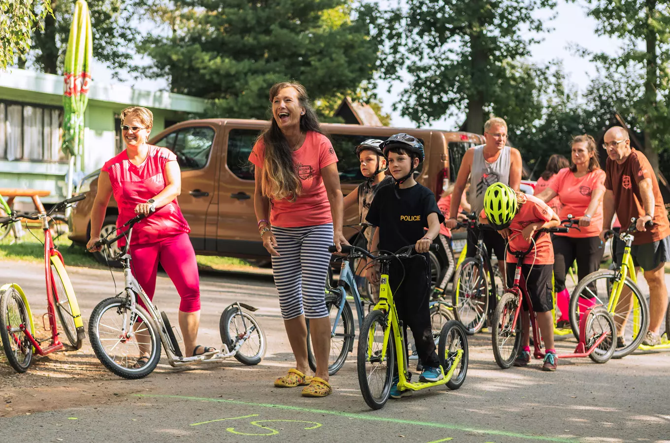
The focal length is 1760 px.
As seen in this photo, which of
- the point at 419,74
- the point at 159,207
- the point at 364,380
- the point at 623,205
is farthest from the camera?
the point at 419,74

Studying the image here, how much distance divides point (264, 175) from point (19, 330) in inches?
85.6

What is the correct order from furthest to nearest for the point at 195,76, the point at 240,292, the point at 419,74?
1. the point at 419,74
2. the point at 195,76
3. the point at 240,292

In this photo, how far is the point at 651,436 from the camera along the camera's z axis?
10234 mm

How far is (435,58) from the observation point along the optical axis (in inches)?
2899

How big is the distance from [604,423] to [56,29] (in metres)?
56.9

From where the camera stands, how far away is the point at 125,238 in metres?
13.1

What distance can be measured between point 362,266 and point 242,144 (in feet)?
31.9

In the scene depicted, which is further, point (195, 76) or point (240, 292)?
point (195, 76)

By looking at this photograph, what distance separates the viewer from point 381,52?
244ft

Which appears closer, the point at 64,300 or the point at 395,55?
the point at 64,300

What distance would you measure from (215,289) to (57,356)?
9343mm

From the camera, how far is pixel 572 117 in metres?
78.1

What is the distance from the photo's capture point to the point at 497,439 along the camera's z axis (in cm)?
979

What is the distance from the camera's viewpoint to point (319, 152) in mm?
12078

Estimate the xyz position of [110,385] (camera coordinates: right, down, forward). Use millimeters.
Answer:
(-1567, 1141, 12258)

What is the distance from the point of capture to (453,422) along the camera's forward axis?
10570 mm

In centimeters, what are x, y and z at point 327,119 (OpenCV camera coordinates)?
(-22, -318, 5466)

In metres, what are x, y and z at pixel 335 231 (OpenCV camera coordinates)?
(0.00, 0.07, 11.69)

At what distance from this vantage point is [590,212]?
642 inches

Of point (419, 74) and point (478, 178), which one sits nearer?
point (478, 178)

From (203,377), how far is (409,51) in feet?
203

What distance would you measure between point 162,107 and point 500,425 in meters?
41.2
